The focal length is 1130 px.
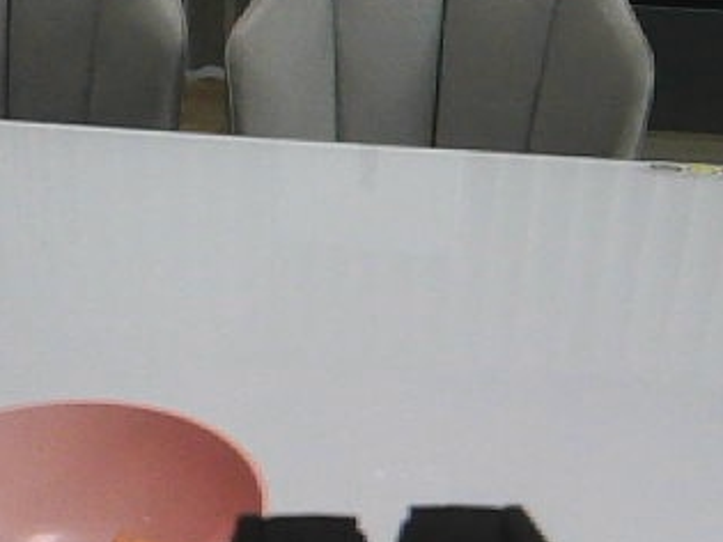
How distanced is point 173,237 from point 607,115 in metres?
0.666

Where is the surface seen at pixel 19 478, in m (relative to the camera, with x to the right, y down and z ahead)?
(-0.120, 0.073, 0.395)

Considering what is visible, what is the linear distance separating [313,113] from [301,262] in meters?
0.650

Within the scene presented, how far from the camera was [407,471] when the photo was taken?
48.1 cm

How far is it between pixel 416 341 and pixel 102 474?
23.2 centimetres

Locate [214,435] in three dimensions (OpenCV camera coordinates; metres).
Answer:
(-0.051, 0.057, 0.390)

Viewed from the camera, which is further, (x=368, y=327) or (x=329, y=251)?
(x=329, y=251)

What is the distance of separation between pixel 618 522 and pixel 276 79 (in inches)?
35.50

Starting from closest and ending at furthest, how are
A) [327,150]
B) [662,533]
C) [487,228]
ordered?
1. [662,533]
2. [487,228]
3. [327,150]

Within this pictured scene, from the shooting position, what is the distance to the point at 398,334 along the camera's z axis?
0.605m

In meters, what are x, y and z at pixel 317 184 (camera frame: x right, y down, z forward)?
(-0.032, -0.063, 0.824)

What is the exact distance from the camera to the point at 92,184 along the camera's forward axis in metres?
0.800

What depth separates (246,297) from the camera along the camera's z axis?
0.638 meters

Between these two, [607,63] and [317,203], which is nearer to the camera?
[317,203]

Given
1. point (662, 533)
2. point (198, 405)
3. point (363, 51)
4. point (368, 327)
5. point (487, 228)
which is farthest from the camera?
point (363, 51)

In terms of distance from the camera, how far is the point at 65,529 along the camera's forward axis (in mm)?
398

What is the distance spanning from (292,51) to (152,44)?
16.0 centimetres

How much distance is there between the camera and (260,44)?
4.139 ft

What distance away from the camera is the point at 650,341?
0.612 meters

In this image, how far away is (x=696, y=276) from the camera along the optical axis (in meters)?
0.700

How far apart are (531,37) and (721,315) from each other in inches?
28.23

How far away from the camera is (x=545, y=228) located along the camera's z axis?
763 millimetres

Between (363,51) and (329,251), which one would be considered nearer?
(329,251)
